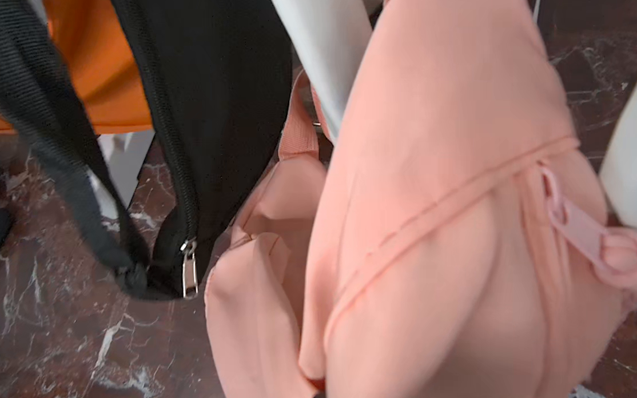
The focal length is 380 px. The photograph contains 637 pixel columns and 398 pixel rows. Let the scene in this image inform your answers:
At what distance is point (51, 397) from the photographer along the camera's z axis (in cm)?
40.2

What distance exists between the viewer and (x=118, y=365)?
0.385 metres

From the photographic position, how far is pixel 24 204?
50.6 centimetres

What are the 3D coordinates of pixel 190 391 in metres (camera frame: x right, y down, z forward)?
(-0.111, 0.158, 0.350)

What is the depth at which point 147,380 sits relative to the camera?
369 millimetres

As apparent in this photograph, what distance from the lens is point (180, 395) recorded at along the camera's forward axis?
352 mm

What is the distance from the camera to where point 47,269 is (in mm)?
457

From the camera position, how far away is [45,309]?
44.1 centimetres

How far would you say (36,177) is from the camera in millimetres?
512

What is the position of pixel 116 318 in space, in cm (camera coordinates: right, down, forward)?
(-20.2, 11.2, 40.2)

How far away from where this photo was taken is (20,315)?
17.75 inches
